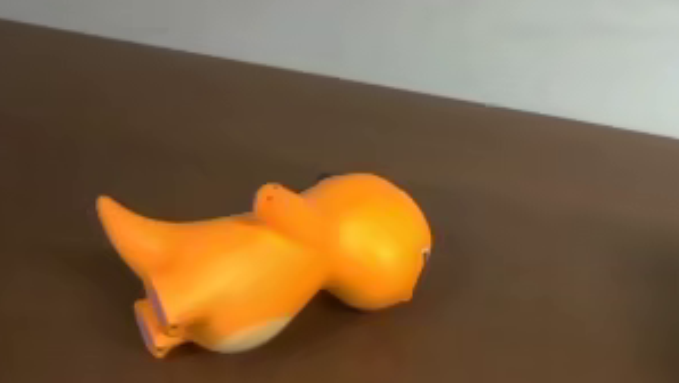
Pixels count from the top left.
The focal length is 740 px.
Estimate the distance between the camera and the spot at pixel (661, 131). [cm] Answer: 58.8
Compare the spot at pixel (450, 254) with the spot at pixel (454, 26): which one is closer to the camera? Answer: spot at pixel (450, 254)
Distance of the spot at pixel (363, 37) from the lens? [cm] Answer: 62.4
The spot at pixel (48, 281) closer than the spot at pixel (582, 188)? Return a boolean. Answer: True
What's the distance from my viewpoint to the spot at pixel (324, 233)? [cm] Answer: 33.8
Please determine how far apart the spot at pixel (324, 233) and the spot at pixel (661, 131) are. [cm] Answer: 37.9
